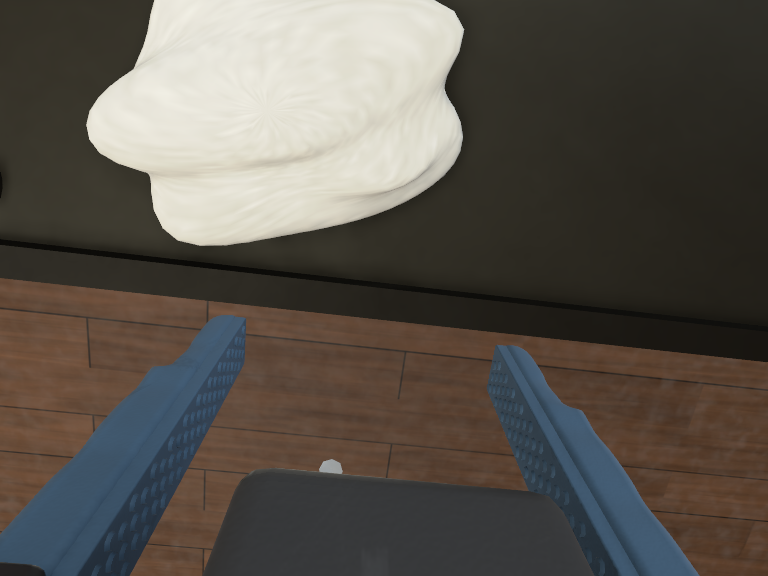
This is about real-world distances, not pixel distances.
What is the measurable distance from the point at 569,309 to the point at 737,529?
1.53m

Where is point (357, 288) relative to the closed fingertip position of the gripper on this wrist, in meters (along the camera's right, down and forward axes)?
(-0.019, -0.021, 0.280)

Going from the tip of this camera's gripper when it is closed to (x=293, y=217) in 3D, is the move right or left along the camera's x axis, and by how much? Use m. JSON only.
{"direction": "left", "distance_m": 0.070}

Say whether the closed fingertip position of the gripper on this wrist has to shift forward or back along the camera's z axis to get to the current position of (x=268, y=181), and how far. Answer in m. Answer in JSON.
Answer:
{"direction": "forward", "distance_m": 0.233}

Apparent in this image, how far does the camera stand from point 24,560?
7.0cm

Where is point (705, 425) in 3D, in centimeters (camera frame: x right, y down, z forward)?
(87.9, 37.6, 138.3)

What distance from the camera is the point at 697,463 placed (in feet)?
4.66

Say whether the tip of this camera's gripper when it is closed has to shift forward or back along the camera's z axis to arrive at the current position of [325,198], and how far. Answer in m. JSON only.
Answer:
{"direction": "forward", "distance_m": 0.241}

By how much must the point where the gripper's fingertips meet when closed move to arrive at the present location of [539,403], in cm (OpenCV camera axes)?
(4.5, 0.8, -3.5)

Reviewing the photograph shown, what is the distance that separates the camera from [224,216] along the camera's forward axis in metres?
0.41

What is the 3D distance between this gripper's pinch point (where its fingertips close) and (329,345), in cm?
113.7

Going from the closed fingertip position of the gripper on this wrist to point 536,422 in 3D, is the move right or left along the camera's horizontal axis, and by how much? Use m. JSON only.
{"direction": "right", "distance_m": 0.042}

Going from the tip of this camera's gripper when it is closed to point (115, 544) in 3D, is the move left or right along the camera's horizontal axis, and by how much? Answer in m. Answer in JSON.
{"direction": "left", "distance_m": 0.038}

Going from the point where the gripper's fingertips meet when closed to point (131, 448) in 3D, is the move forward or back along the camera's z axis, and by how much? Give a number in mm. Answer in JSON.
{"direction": "back", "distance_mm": 72}

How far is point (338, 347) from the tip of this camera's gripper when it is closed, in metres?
1.14

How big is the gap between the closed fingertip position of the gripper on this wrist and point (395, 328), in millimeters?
1114

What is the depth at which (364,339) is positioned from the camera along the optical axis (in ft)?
4.22

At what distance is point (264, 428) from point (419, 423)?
418 millimetres

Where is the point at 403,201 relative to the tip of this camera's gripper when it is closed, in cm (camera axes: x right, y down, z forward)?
(2.1, -9.4, 25.7)
